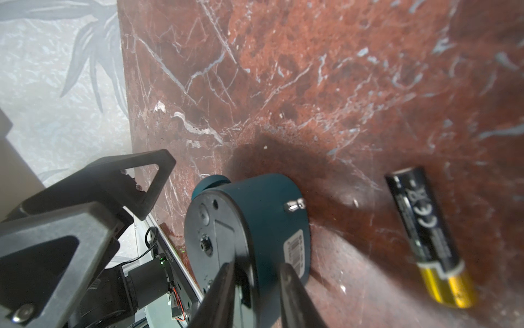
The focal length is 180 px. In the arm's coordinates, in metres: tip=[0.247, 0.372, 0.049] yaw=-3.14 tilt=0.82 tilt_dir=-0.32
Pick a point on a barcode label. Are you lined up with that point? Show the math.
Barcode label: at (295, 249)
Spot straight below the gripper: (257, 270)
Error right in the image ≈ 0.007 m
Error up in the image ≈ 0.003 m
Image right, in the arm's axes = (cos(yaw), sin(yaw)) = (cos(-3.14), sin(-3.14)) = (-1.000, -0.002)
Image up, in the arm's axes = (-sin(yaw), cos(yaw)) = (0.002, -1.000)
Move = error right × image right + error up × image up = 0.007 × (-1.000, -0.002) + 0.003 × (0.002, -1.000) = (-0.007, -0.003) m
New position = tip + move = (0.247, 0.372) + (-0.007, -0.003) = (0.240, 0.369) m
Distance to move = √((-0.007)² + (-0.003)²) = 0.008 m
Lined up (within 0.02 m)? 0.008 < 0.02, so yes
